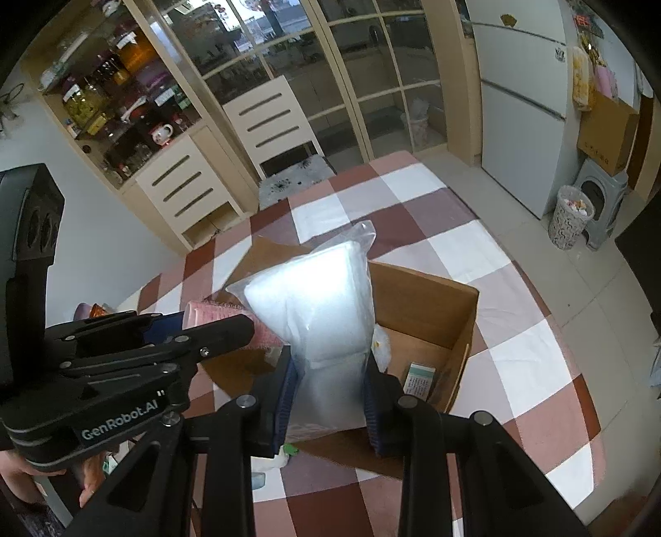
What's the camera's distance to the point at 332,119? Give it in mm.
1291 millimetres
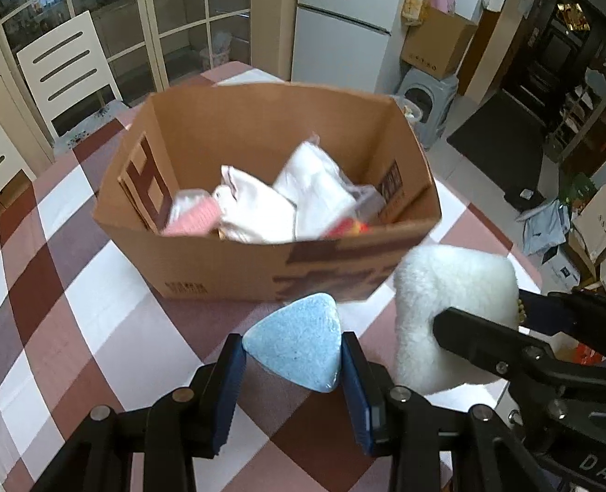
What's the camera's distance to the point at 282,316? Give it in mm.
115 millimetres
